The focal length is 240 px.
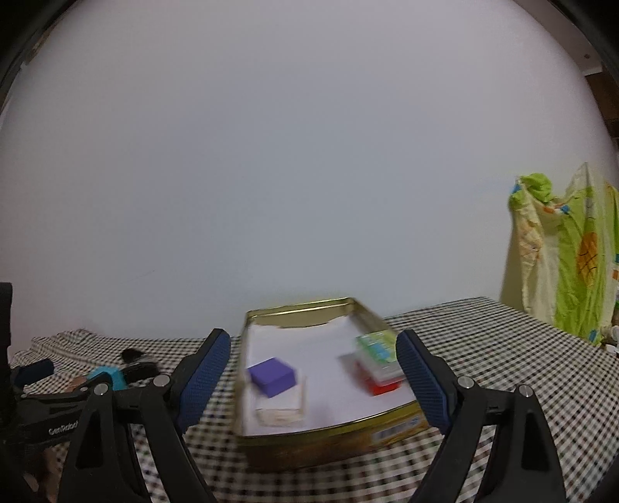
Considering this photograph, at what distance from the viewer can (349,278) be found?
43.8 centimetres

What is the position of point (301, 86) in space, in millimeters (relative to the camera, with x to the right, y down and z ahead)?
(-21, -332, 352)

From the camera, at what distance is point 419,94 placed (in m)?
0.376

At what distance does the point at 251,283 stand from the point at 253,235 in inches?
3.37

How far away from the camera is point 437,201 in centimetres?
43.1

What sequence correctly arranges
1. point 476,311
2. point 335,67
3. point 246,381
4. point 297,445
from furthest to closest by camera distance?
1. point 476,311
2. point 335,67
3. point 246,381
4. point 297,445

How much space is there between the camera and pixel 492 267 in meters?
0.485

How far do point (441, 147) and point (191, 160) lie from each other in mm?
501

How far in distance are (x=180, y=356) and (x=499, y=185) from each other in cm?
78.8

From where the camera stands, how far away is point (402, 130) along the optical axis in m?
0.392

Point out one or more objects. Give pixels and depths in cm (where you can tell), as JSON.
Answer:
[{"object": "red box", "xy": [379, 389], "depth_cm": 21.8}, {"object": "clear case", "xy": [377, 354]}, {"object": "purple box", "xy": [272, 376], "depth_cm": 20.9}]

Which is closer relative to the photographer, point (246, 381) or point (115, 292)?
point (246, 381)

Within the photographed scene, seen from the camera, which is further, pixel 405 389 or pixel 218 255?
pixel 218 255

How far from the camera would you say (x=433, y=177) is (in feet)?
1.376

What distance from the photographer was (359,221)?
422 millimetres

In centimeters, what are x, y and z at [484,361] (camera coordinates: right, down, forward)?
(24.1, 13.6, 24.7)

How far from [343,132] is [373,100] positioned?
103 mm

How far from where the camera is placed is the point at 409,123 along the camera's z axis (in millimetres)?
390
